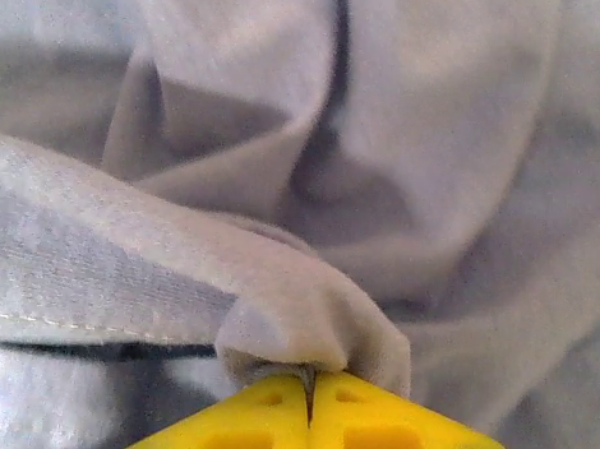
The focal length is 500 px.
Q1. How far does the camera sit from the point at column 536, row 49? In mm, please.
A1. About 93 mm.

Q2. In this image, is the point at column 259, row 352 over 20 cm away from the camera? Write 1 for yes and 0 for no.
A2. 0

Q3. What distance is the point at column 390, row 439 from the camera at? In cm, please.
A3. About 7.3 cm.

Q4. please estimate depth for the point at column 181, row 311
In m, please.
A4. About 0.083 m.

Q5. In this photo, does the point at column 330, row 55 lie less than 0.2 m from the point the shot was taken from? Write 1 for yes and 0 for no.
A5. 1

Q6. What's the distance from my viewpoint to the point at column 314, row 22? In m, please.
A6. About 0.102 m.

